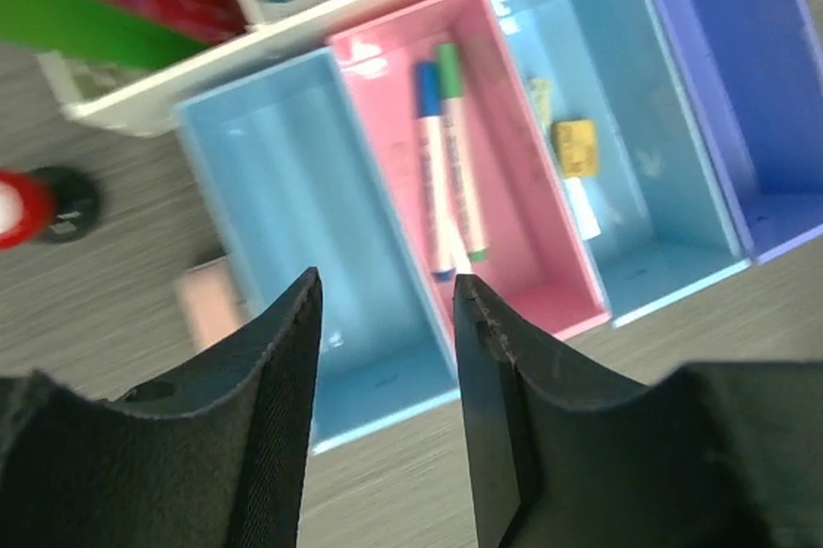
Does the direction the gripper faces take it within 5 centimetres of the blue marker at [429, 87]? no
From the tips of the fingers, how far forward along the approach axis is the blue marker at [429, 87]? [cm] ~17.5 centimetres
